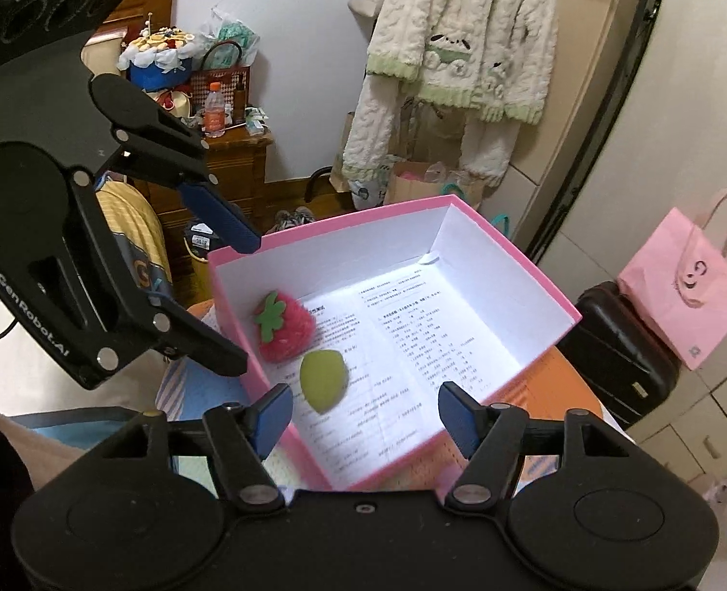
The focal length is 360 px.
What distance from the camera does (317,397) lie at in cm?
30.7

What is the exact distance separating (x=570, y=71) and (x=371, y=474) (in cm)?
116.9

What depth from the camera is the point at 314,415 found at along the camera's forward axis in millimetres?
305

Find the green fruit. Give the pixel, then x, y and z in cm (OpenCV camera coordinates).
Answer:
[322,373], at (-3.6, 7.0, 31.5)

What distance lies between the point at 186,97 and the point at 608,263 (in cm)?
136.5

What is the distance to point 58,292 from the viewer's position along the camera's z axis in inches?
3.19

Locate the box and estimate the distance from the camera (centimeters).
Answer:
(346, 246), 36.6 centimeters

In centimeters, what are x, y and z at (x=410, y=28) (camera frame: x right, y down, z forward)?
(10.6, -61.2, 65.3)

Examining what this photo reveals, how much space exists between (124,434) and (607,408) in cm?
98.1

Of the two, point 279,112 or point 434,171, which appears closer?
point 434,171

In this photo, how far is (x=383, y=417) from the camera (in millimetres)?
317

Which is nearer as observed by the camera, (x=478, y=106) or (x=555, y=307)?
(x=555, y=307)

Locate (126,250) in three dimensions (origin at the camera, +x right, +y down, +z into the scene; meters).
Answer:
(-0.579, -0.115, 0.740)

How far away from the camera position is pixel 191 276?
113.1cm

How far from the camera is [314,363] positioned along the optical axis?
1.047 feet

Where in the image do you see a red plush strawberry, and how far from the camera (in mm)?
(286, 328), 322 mm

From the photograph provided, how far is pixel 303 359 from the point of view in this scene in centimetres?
32.5

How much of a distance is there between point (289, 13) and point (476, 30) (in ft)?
2.358

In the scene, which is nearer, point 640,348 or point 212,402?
point 212,402

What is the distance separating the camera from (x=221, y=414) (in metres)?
0.091
